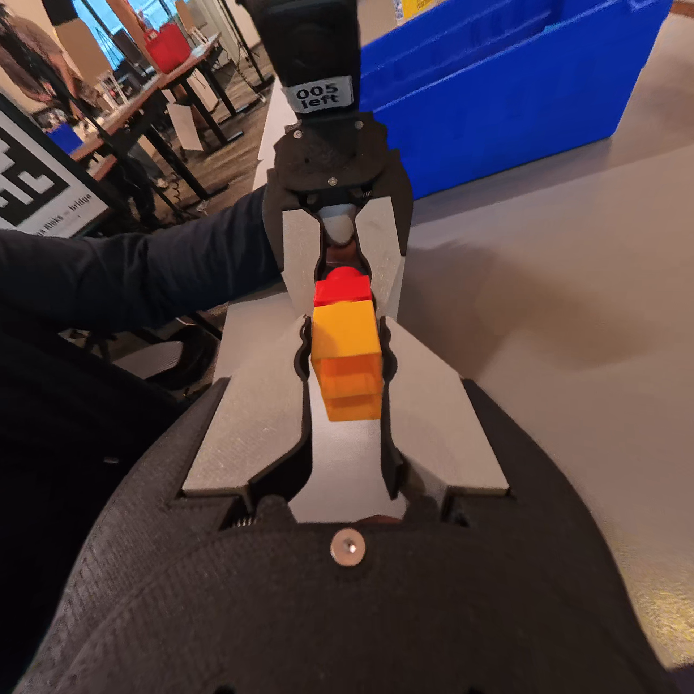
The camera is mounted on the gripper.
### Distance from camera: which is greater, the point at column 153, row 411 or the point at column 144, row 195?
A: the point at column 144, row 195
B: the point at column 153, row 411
A

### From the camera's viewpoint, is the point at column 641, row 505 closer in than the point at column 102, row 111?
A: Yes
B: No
A

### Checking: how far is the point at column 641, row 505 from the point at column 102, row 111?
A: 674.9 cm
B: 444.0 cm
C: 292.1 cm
C

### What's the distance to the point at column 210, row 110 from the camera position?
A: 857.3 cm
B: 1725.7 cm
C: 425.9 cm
C

